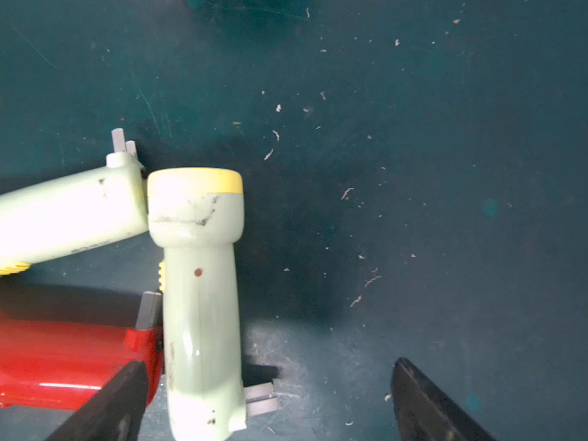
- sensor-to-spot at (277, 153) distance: 0.165 metres
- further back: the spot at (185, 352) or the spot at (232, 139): the spot at (232, 139)
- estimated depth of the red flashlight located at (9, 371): 0.116 metres
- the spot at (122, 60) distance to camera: 0.160 metres
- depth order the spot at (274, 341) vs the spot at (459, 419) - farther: the spot at (274, 341)
